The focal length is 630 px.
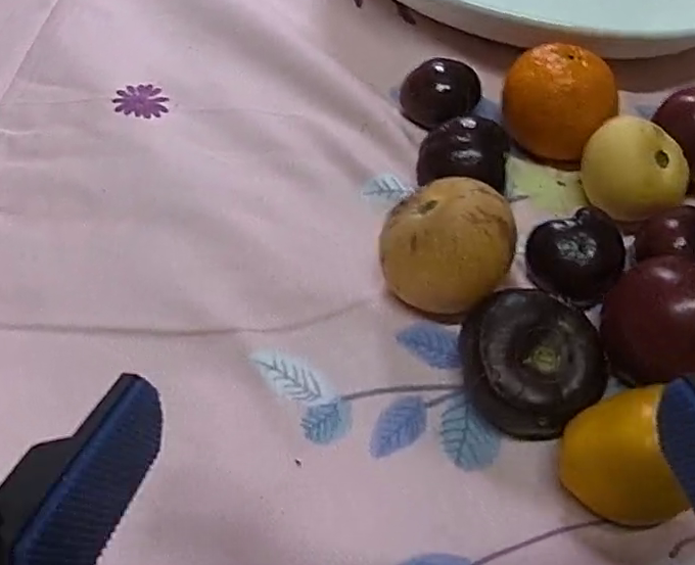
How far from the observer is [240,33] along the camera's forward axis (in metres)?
0.285

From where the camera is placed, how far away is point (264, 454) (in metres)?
0.171

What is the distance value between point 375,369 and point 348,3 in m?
0.203

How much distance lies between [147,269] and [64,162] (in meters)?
0.070

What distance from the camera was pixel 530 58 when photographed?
21.9 cm

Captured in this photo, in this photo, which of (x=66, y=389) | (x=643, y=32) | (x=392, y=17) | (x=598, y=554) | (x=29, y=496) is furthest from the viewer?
(x=392, y=17)

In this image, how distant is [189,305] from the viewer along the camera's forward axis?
200 mm

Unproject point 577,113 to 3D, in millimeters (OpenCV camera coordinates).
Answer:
(84, -60, 212)

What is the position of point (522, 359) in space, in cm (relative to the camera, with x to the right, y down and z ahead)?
(4.7, 2.1, 16.4)

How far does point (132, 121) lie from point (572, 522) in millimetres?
222

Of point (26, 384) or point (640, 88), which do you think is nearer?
point (26, 384)

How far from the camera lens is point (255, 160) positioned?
23.6 cm

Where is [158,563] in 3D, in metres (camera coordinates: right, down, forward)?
(-0.050, 0.074, 0.148)

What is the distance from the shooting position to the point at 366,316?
0.644ft

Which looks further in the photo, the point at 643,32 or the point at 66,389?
the point at 643,32

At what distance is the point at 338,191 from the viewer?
0.226 m

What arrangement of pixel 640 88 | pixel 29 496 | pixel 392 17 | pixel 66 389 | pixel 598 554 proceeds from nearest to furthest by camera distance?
1. pixel 29 496
2. pixel 598 554
3. pixel 66 389
4. pixel 640 88
5. pixel 392 17

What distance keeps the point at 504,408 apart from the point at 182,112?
0.583ft

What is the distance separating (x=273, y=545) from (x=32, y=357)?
0.327ft

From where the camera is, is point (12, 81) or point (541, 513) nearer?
point (541, 513)

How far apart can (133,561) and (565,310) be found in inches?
5.39

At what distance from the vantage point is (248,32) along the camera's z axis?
0.284 metres

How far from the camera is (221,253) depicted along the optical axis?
0.211 m
